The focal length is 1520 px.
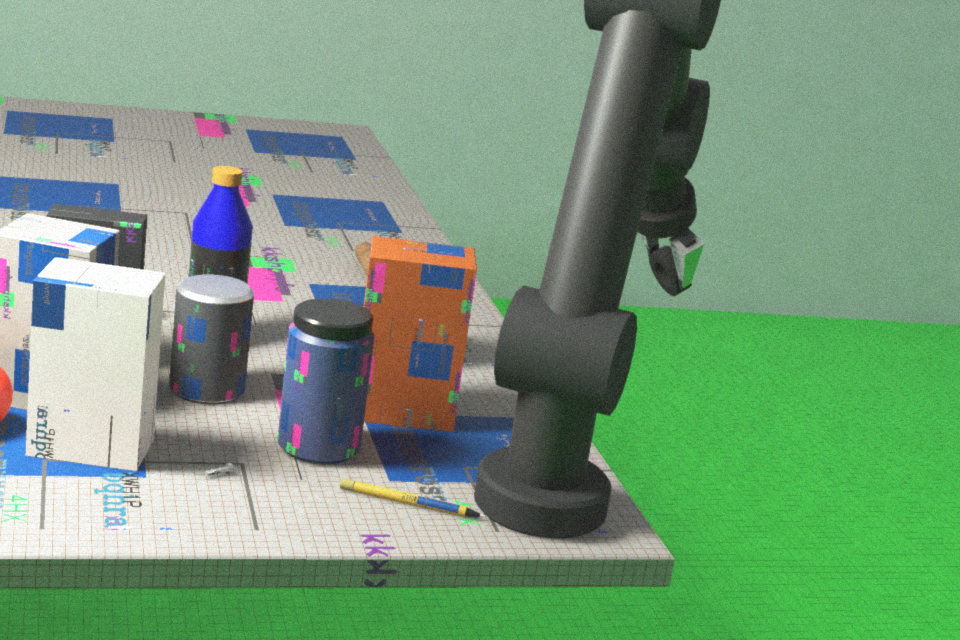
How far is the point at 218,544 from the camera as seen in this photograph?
1.223m

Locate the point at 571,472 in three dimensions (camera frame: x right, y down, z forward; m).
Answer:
(0.079, 0.132, 1.320)

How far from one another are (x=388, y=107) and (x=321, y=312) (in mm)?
2956

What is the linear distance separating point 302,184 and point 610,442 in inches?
62.62

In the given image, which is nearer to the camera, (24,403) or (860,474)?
(24,403)

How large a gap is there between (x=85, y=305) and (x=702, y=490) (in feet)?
7.835

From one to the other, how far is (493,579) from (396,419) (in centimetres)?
26.0

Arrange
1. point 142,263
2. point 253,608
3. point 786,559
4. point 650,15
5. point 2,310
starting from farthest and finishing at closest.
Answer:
point 786,559 > point 253,608 > point 142,263 > point 2,310 > point 650,15

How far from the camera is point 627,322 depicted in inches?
50.41

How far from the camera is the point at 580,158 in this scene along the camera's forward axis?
128.7cm

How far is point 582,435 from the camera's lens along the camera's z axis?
1313 millimetres

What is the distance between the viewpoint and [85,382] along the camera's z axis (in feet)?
4.249

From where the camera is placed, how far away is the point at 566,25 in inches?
168.70

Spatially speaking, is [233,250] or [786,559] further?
[786,559]

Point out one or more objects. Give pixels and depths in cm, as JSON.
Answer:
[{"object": "can", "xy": [211, 339], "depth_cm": 144.7}]

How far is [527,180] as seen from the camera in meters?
4.427

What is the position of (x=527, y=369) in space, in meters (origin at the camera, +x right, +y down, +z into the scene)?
(0.040, 0.042, 1.283)

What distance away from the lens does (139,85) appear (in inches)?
160.86
